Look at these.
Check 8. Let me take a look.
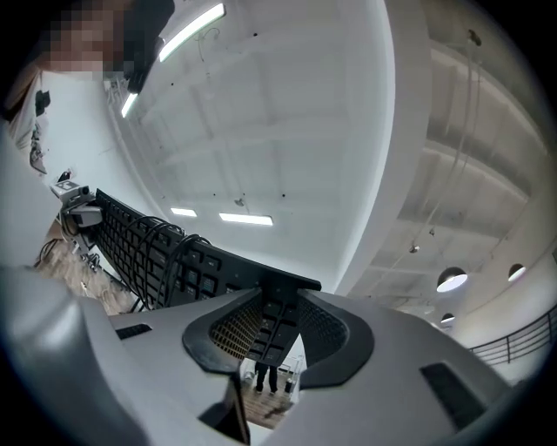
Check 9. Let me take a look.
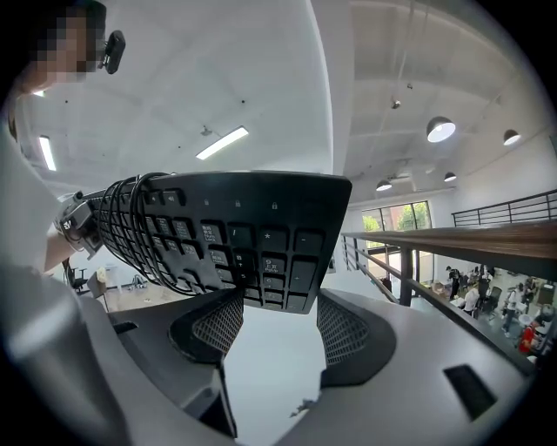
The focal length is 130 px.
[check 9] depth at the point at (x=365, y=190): 4.85 m.
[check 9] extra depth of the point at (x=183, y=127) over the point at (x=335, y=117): 1.07 m.
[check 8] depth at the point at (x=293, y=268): 2.99 m.
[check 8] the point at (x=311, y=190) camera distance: 2.46 m.
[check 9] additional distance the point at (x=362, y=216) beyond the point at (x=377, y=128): 2.71 m.
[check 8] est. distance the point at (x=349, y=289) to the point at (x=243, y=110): 3.37 m.
